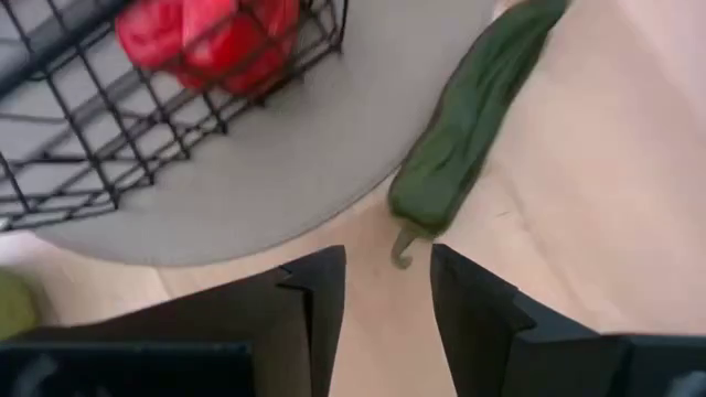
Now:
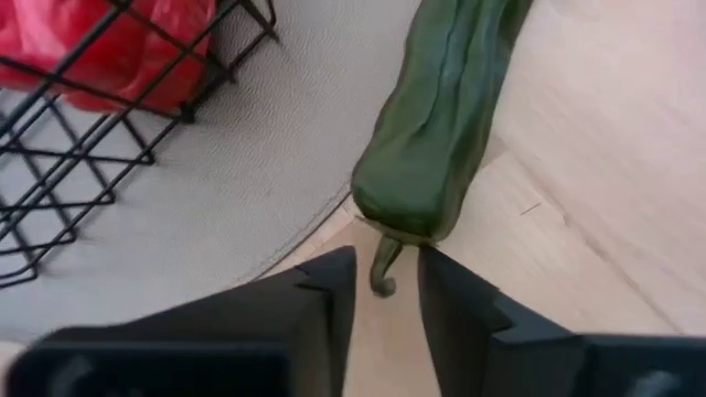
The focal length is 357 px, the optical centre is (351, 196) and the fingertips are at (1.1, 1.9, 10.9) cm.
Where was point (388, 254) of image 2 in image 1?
[405, 241]
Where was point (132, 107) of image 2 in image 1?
[219, 88]
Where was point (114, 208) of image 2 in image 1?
[188, 164]
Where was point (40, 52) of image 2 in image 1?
[193, 56]
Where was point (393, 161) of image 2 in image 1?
[419, 183]
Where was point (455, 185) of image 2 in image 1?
[457, 201]
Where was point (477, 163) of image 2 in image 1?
[473, 183]
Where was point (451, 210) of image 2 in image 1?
[451, 215]
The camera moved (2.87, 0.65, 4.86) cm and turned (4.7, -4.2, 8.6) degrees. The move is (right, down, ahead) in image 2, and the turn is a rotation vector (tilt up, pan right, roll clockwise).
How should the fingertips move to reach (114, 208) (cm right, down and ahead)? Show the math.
In image 1: (188, 164)
Lens distortion: small
Without the rotation = (188, 164) rotated by (-4.7, 4.2, -8.6) degrees = (218, 216)
Shift in x = 218 - 114 = 104 px
Pixels from centre = 218 - 351 = -133 px
Depth = (focal length × move right - pixels from centre × move ahead) / shift = (357 × 2.87 - (-133) × 4.86) / 104 = (1024.59 - (-646.38)) / 104 = 1670.97 / 104 = 16.1 cm
Right of the camera = (x - centre x) × depth / focal length = (114 - 351) × 16.1 / 357 = -10.7 cm
Down from the camera = (y - centre y) × depth / focal length = (208 - 196) × 16.1 / 357 = 0.5 cm
Offset = (right, down, depth) - fingertips = (-10.7, 0.5, 16.1) - (1.1, 1.9, 10.9) = (-11.8, -1.4, 5.2) cm
Between the fingers? no
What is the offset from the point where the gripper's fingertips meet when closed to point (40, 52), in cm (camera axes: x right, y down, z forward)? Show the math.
In image 1: (193, 56)
Lens distortion: small
Without the rotation = (193, 56) rotated by (-4.7, 4.2, -8.6) degrees = (211, 114)
Shift in x = 211 - 40 = 171 px
Pixels from centre = 211 - 351 = -140 px
Depth = (focal length × move right - pixels from centre × move ahead) / shift = (357 × 2.87 - (-140) × 4.86) / 171 = (1024.59 - (-680.4)) / 171 = 1704.99 / 171 = 10.0 cm
Right of the camera ≈ -8.9 cm
Down from the camera ≈ -4.1 cm
Offset = (right, down, depth) - fingertips = (-8.9, -4.1, 10.0) - (1.1, 1.9, 10.9) = (-10.0, -6.0, -0.9) cm
Between the fingers? no
